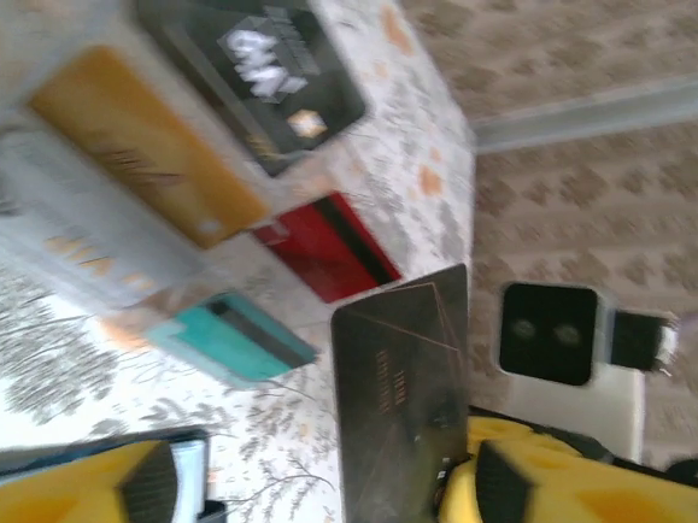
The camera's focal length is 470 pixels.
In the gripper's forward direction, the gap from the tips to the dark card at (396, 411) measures 1.5 centimetres.
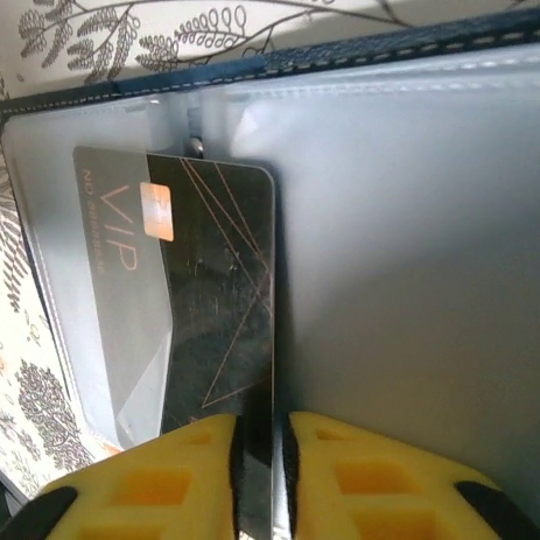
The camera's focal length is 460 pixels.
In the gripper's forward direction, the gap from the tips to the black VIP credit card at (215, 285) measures 1.4 centimetres.
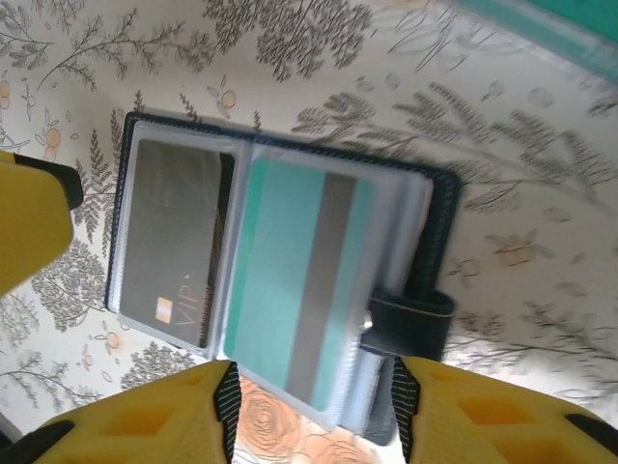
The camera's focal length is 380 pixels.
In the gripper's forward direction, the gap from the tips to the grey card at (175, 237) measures 8.2 centimetres.
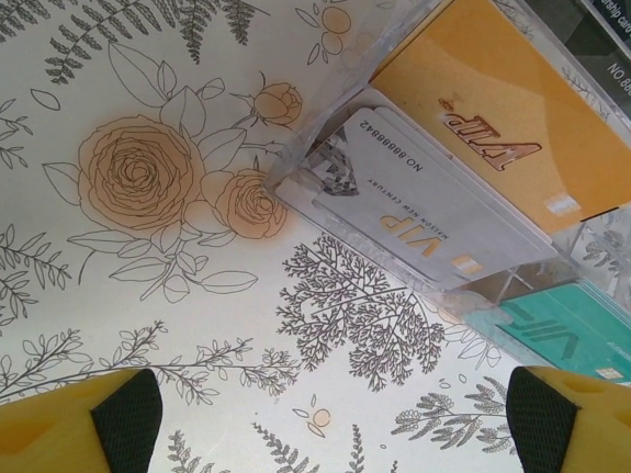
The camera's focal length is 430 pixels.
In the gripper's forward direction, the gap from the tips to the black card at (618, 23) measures 6.7 centimetres.
